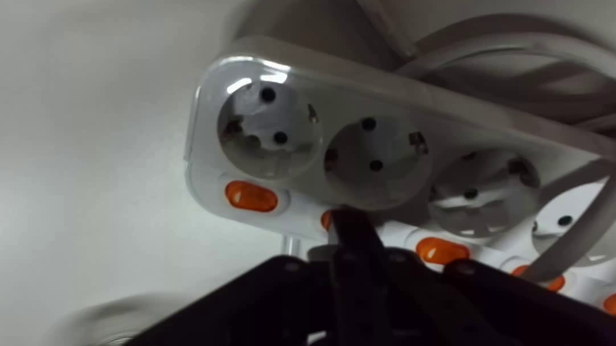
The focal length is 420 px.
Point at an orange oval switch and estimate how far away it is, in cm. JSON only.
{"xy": [249, 197], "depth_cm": 16.8}
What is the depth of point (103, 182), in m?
0.225
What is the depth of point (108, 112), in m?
0.210
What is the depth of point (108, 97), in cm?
20.6
